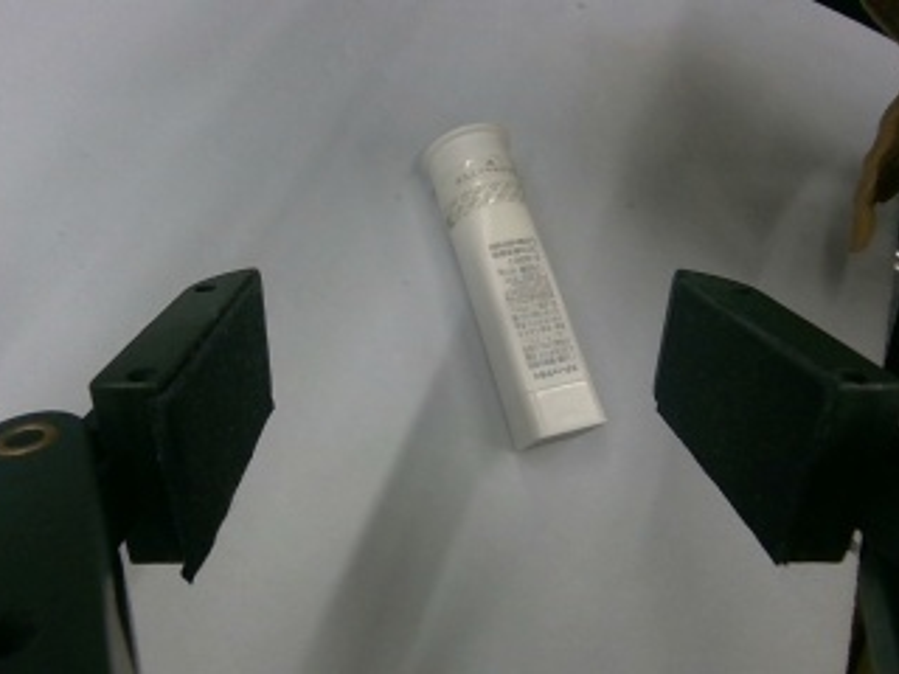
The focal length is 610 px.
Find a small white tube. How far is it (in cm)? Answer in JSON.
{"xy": [515, 301], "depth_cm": 15.3}
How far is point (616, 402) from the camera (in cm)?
16.9
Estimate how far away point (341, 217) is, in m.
0.181
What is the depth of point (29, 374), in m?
0.152
